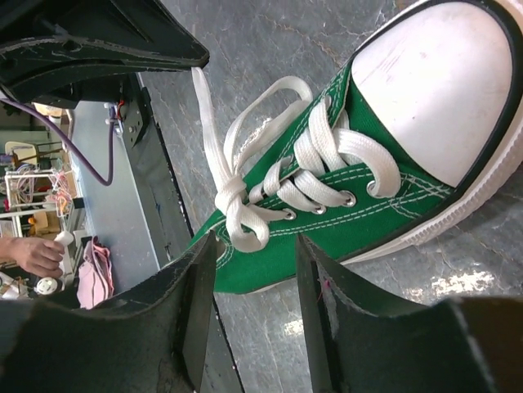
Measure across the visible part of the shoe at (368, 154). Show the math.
Actual size ≈ 9.2 cm
Endpoints: (343, 68), (396, 250)
Size in the image = √((396 - 343)² + (250 - 68)²) = 190 px
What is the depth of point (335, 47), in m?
0.195
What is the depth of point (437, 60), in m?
0.113
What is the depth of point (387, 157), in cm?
12.8
